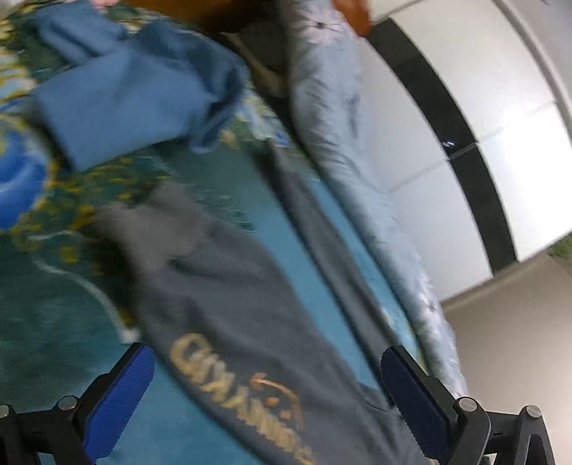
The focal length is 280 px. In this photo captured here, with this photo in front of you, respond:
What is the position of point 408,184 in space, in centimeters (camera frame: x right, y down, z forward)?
(86.5, -35.3, 178.5)

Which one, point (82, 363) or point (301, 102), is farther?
point (301, 102)

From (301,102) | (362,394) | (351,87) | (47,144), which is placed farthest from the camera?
(351,87)

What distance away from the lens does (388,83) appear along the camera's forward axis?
157.1 centimetres

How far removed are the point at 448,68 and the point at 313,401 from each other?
2.081 meters

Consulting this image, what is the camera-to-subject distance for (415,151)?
168.9 cm

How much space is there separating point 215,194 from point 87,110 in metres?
0.162

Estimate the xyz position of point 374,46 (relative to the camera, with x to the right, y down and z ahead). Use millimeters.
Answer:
(625, -1289, 1497)

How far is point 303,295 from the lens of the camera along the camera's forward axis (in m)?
0.326

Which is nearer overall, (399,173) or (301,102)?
(301,102)

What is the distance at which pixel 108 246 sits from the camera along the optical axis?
0.147m

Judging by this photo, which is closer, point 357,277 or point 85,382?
point 85,382

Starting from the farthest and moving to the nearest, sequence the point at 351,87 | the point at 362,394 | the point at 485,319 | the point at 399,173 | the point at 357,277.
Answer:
the point at 485,319, the point at 399,173, the point at 351,87, the point at 357,277, the point at 362,394

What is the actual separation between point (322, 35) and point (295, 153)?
33.2 cm

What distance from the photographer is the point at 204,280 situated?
7.63 inches

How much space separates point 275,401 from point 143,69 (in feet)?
0.961

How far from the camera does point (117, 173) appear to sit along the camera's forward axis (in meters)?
0.182

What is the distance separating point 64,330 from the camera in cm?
10.0

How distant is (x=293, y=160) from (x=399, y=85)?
1.511 metres

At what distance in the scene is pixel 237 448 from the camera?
0.141 metres

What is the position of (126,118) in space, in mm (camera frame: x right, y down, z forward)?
(-114, -88, 165)

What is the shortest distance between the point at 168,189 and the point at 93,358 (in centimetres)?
13.7

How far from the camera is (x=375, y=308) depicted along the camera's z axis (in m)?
0.465
